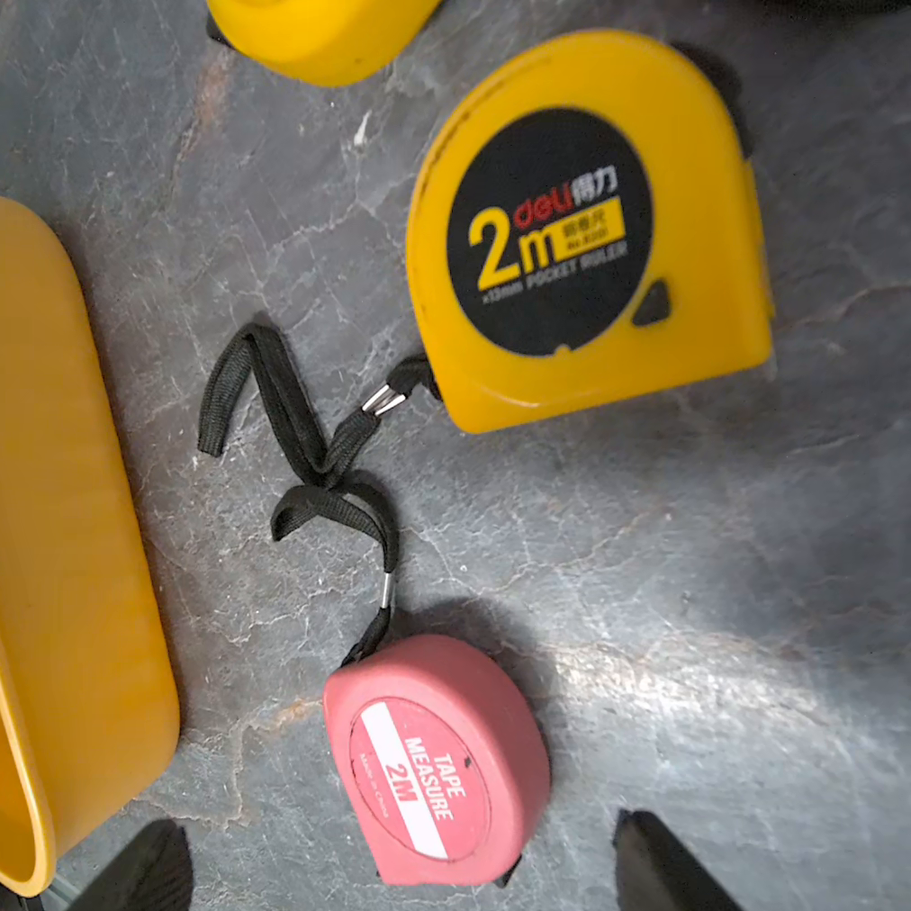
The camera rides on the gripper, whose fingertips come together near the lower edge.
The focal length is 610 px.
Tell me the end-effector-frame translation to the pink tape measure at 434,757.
right: 0.9cm; down: 2.9cm; forward: 4.9cm
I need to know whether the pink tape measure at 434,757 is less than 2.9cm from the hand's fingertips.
no
